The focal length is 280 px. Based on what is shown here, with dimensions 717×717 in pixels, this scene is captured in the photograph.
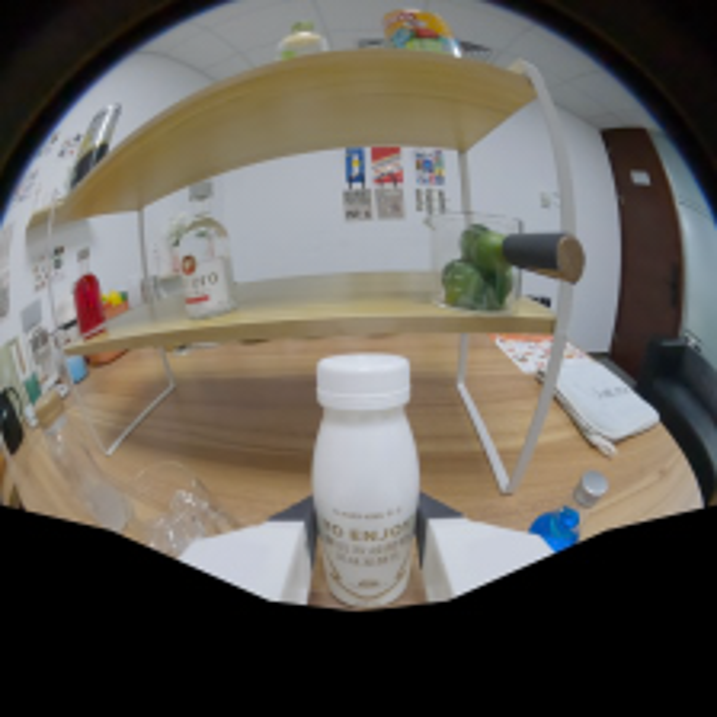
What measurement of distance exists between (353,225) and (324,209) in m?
0.236

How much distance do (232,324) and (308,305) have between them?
0.168 feet

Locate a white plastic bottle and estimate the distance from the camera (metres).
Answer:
(363,481), 0.091 metres

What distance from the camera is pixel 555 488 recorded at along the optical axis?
0.194 meters

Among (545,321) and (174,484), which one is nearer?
(545,321)

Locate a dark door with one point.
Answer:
(660, 241)

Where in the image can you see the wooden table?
[625, 481]

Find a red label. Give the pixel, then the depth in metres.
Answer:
[196, 299], 0.161 metres

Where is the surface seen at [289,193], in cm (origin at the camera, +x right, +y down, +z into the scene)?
(-49.0, -118.6, 168.9)

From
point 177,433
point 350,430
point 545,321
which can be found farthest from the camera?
point 177,433

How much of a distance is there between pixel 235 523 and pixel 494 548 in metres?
0.178

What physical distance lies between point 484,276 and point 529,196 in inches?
88.35

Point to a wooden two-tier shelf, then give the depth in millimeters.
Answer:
(321, 321), 147 millimeters

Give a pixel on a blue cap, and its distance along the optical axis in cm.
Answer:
[555,529], 10.4 cm

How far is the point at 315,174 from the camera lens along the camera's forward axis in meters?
1.626

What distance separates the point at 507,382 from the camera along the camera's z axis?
380 mm

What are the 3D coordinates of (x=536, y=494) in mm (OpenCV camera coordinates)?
(161, 122, 194)

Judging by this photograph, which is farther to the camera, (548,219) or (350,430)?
(548,219)

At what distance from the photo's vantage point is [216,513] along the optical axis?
14.7 centimetres

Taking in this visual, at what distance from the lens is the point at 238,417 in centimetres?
33.6

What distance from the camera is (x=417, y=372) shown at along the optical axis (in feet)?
1.401

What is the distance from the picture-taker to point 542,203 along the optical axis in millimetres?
1558

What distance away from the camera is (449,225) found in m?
0.131
